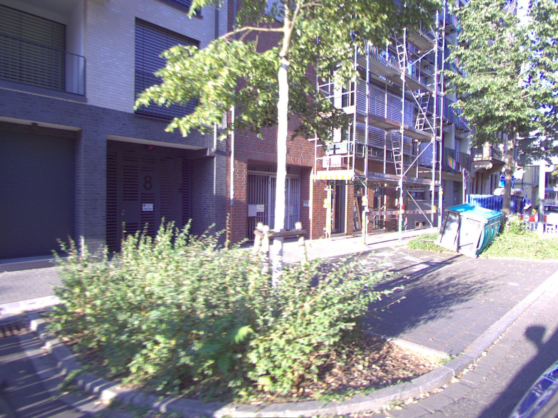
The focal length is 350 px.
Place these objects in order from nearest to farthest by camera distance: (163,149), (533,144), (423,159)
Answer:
(163,149) → (533,144) → (423,159)

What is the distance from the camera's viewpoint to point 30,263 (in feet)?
22.4

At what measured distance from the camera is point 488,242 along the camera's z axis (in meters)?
10.3

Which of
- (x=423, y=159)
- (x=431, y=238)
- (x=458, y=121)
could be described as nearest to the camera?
(x=431, y=238)

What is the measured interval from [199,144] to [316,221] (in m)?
5.52

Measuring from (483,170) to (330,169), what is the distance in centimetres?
1951

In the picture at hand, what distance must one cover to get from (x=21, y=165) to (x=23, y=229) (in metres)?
1.29

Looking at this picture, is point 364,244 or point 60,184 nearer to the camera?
point 60,184

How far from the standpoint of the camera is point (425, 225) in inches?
785

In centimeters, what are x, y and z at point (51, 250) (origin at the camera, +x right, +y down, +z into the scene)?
(-506, 89, 762)

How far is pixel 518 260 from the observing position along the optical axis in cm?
926

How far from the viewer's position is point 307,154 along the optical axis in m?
12.6

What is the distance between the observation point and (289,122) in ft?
13.7

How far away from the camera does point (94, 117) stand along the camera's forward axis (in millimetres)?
7596

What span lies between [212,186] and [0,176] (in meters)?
4.83

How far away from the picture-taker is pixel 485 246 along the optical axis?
10425 millimetres

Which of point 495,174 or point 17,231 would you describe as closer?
point 17,231

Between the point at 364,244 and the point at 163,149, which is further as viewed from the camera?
the point at 364,244

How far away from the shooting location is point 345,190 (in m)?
14.6

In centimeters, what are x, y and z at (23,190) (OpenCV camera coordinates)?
(-541, -38, 725)

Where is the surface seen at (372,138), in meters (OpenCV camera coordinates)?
(3.67, -2.67, 13.57)

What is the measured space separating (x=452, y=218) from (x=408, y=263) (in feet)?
9.37

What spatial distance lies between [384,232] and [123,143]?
11500mm
